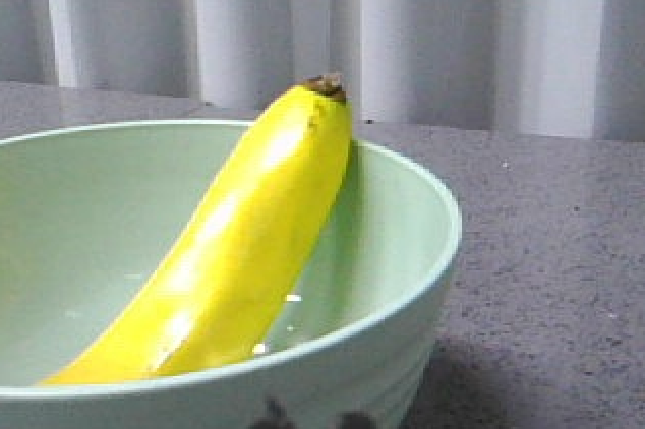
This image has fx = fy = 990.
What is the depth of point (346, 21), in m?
0.727
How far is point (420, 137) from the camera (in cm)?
67.5
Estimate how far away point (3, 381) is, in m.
0.348
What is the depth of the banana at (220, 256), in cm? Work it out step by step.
Physical span ≈ 4.3 cm
Endpoints: (185, 228), (281, 306)
Apparent span = sqrt((281 - 185)^2 + (306 - 228)^2) = 124 px
Depth = focal length * physical span / apparent span = 990 * 4.3 / 124 = 34.3 cm
